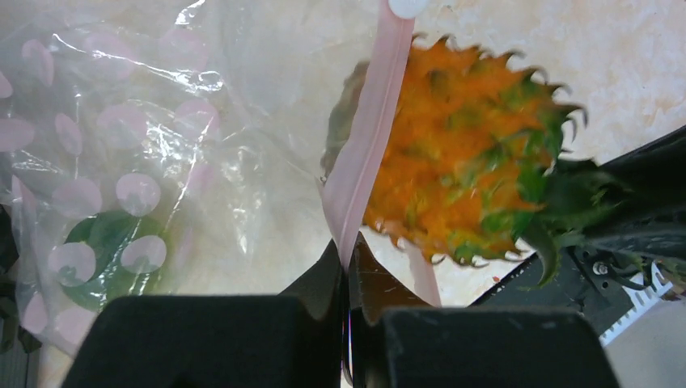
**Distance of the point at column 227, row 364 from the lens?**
~3.0 cm.

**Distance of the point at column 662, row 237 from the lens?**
~12.7 cm.

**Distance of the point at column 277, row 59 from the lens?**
~30.3 cm.

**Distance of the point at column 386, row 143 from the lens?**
~13.4 cm.

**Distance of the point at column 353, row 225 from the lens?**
~12.6 cm.

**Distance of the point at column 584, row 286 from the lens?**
~35.8 cm.

